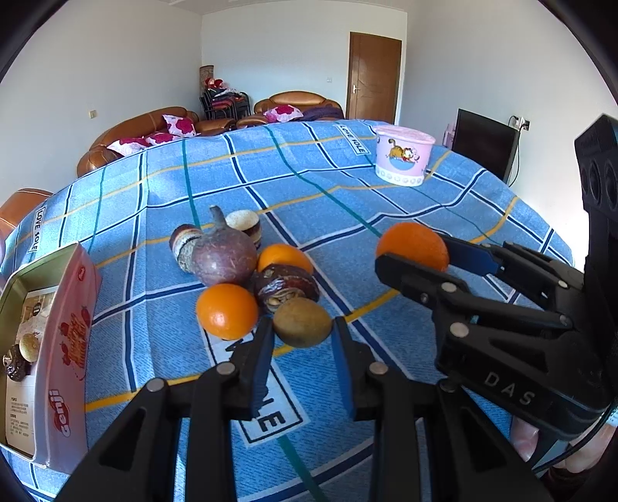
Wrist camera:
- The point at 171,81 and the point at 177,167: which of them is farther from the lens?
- The point at 171,81
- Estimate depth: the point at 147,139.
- 5.8 feet
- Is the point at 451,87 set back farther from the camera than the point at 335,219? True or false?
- True
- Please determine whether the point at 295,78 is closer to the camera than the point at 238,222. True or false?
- False
